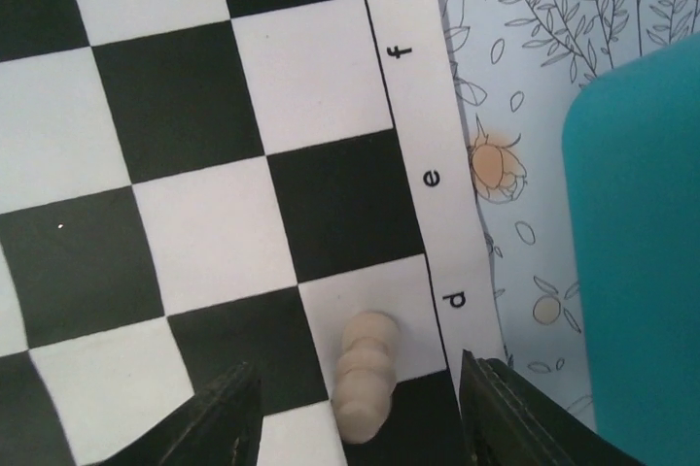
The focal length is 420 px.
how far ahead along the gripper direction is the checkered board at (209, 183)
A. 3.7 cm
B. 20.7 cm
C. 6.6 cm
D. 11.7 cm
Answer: A. 3.7 cm
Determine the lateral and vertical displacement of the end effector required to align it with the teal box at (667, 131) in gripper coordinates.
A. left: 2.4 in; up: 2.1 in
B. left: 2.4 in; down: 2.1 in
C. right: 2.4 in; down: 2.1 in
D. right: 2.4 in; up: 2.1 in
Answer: D. right: 2.4 in; up: 2.1 in
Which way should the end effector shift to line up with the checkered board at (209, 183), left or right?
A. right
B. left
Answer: B. left
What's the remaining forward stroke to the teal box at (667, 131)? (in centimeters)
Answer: 1.8 cm
